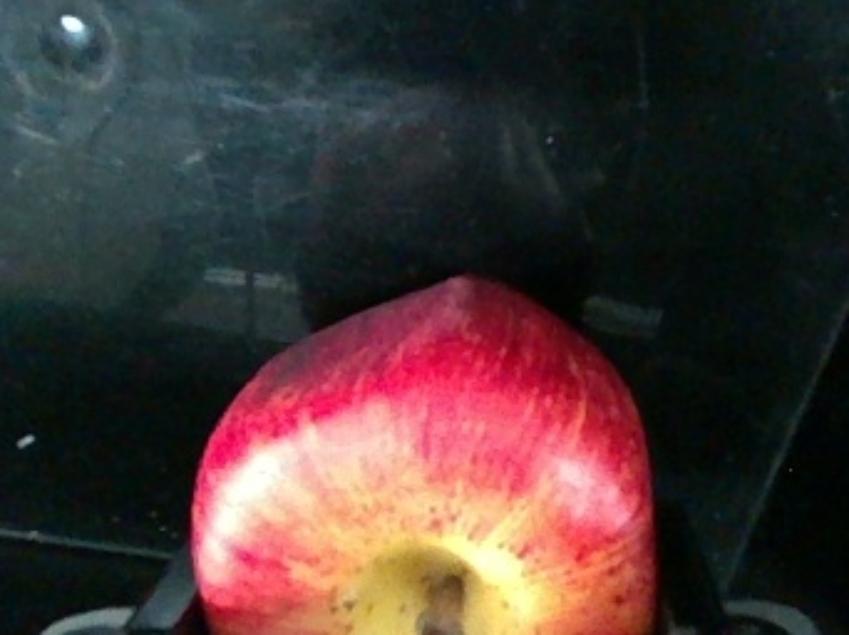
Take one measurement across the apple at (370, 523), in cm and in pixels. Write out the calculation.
Real size ~ 6.2 cm
Edge pixels: (192, 523), (651, 523)
Size in pixels = 651 - 192 = 459 px
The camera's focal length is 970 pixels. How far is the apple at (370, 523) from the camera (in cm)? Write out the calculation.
Depth = focal length * real size / size in pixels = 970 * 6.2 / 459 = 13.1 cm
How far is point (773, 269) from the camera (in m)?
0.186
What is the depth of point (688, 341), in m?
0.192
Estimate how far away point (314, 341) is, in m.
0.157
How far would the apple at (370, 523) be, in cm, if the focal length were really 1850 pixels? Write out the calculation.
Depth = focal length * real size / size in pixels = 1850 * 6.2 / 459 = 25.0 cm
